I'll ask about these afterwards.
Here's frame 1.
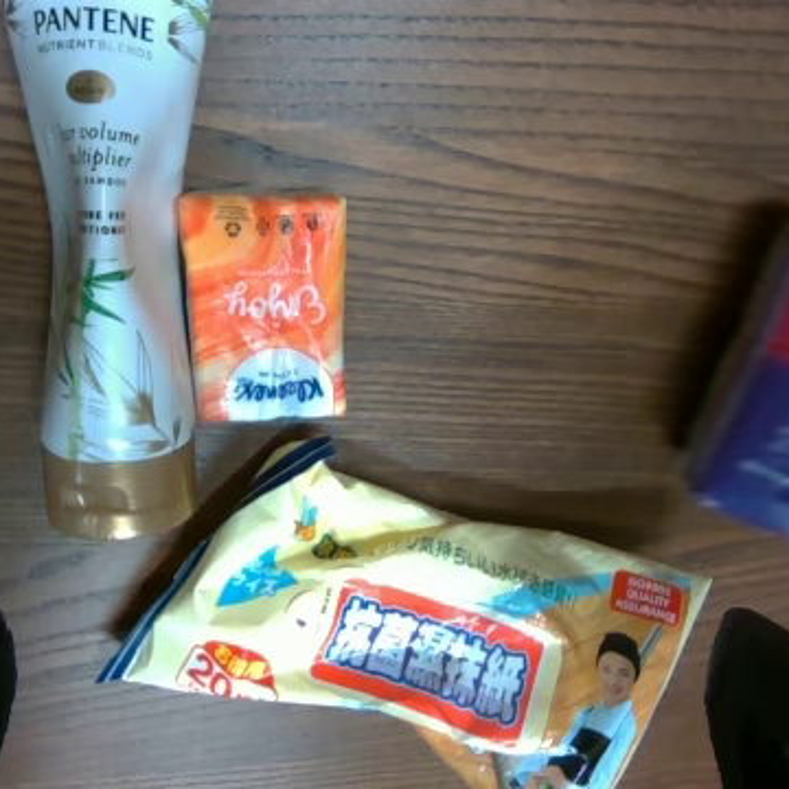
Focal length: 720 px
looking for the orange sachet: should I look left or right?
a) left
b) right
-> a
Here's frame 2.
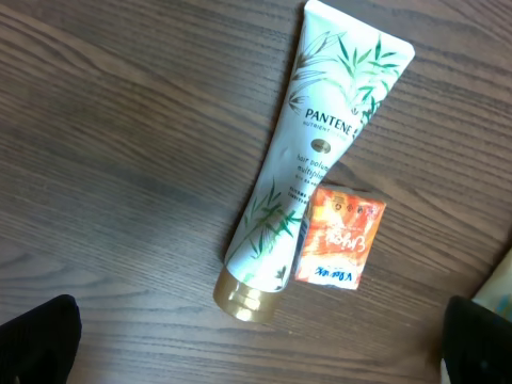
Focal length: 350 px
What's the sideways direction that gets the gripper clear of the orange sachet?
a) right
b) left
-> b
